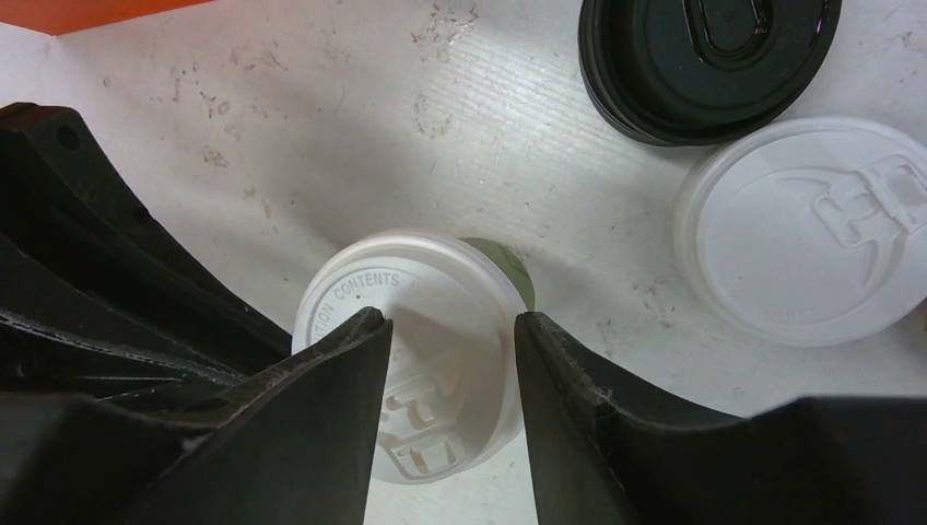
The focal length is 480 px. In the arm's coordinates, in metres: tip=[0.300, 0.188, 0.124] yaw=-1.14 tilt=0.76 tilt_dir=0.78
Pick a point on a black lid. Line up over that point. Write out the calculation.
Black lid: at (700, 66)
Where the gripper would land: (450, 319)
Offset right in the picture ≈ 0.073 m
Offset up in the picture ≈ 0.083 m
Picture right, in the arm's axes = (cos(yaw), sin(yaw)) = (cos(-1.14), sin(-1.14)) = (0.418, -0.909)
Picture up, in the arm's axes = (-sin(yaw), cos(yaw)) = (0.909, 0.418)
Move = offset right · picture right + offset up · picture up = 0.073 · (0.418, -0.909) + 0.083 · (0.909, 0.418) = (0.106, -0.032) m
Goal = tip + move = (0.300, 0.188) + (0.106, -0.032) = (0.406, 0.156) m
Length of the move = √(0.106² + (-0.032)²) = 0.111 m
Lined up before moving (within 0.02 m)? 0.111 ≥ 0.02, so no
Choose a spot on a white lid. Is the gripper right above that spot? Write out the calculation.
White lid: at (799, 234)
Where the gripper would land: (450, 319)
Offset right in the picture ≈ 0.115 m
Offset up in the picture ≈ 0.024 m
Picture right, in the arm's axes = (cos(yaw), sin(yaw)) = (cos(-1.14), sin(-1.14)) = (0.418, -0.909)
Picture up, in the arm's axes = (-sin(yaw), cos(yaw)) = (0.909, 0.418)
Move = offset right · picture right + offset up · picture up = 0.115 · (0.418, -0.909) + 0.024 · (0.909, 0.418) = (0.070, -0.095) m
Goal = tip + move = (0.300, 0.188) + (0.070, -0.095) = (0.370, 0.093) m
Length of the move = √(0.070² + (-0.095)²) = 0.118 m
Lined up (within 0.02 m)? 0.118 ≥ 0.02, so no
